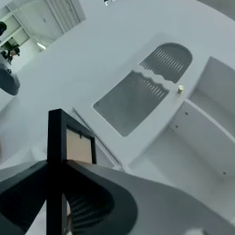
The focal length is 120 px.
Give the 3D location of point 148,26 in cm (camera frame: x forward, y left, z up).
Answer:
(110.6, -37.4, 85.0)

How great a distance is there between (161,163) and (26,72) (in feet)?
4.906

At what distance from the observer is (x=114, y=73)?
0.558 metres

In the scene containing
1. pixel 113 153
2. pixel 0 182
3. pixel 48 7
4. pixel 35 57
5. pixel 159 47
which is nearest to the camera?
pixel 0 182

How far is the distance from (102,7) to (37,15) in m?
2.467

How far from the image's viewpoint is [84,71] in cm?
93.5

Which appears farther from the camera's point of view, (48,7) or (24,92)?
(48,7)

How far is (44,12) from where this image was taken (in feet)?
6.573

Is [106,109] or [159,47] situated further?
[159,47]

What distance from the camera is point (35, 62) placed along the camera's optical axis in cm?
115.5

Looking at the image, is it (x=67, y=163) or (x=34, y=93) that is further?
(x=34, y=93)

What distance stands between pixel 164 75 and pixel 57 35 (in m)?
3.475

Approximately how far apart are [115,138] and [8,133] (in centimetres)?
88.8

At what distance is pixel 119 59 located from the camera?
0.944 metres

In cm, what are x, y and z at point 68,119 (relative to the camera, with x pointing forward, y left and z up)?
(11.7, 4.7, -0.3)

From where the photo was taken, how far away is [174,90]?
489 mm

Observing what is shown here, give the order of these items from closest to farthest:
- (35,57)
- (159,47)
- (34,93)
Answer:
1. (159,47)
2. (34,93)
3. (35,57)

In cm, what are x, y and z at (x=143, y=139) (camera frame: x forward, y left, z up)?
(42.5, -8.4, -6.9)

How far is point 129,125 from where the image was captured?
17.72 inches

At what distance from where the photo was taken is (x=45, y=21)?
2365 millimetres

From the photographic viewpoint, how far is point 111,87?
1.732 ft

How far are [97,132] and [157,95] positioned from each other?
0.851 ft

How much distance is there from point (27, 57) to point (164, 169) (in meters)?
5.884
